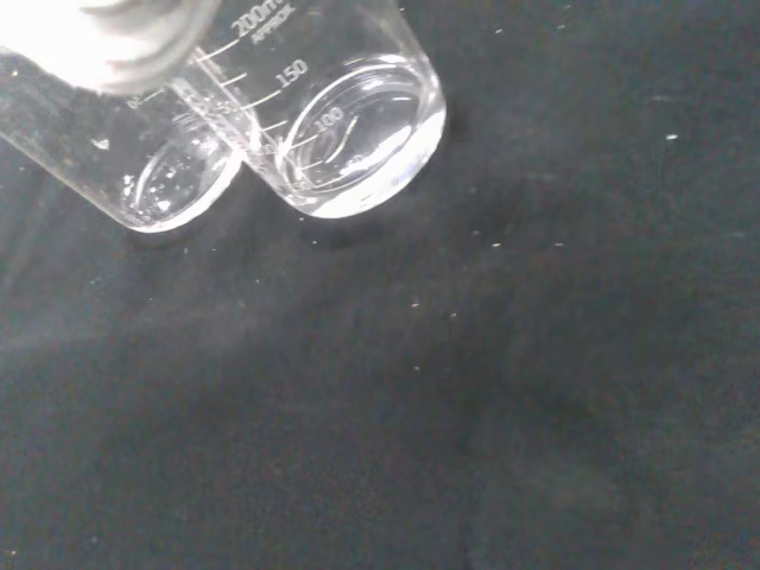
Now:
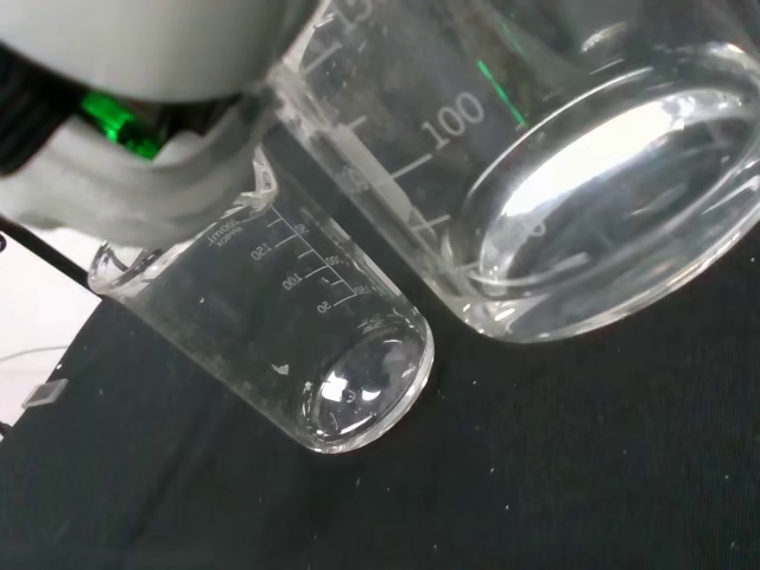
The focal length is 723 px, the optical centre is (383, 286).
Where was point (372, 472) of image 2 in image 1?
[198, 239]
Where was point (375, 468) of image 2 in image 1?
[201, 236]
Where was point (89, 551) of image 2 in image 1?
out of view
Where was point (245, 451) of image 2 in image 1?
[71, 246]
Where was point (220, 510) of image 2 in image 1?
[53, 296]
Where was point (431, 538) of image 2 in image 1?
[254, 277]
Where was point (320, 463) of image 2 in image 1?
[148, 242]
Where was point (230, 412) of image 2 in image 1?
[50, 216]
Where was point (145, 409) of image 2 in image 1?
out of view
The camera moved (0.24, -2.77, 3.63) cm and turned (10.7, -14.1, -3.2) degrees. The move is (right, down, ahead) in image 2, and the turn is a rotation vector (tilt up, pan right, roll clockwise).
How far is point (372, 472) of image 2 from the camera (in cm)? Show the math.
In image 1: (198, 239)
Lens distortion: small
Corrected for the turn = (198, 239) rotated by (-10.7, 14.1, 3.2) degrees = (379, 369)
Disparity in y = 369 - 472 = -103 px
Pixels from centre = 369 - 286 = 83 px
Depth = (focal length * move down - pixels from centre * move ahead) / disparity = (723 * (-2.77) - 83 * 3.63) / (-103) = (-2002.71 - 301.29) / (-103) = -2304 / (-103) = 22.4 cm
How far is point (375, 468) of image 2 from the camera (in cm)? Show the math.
In image 1: (201, 236)
Lens distortion: small
Corrected for the turn = (201, 236) rotated by (-10.7, 14.1, 3.2) degrees = (382, 367)
Disparity in y = 367 - 468 = -101 px
Pixels from centre = 367 - 286 = 81 px
Depth = (focal length * move down - pixels from centre * move ahead) / disparity = (723 * (-2.77) - 81 * 3.63) / (-101) = (-2002.71 - 294.03) / (-101) = -2296.74 / (-101) = 22.7 cm
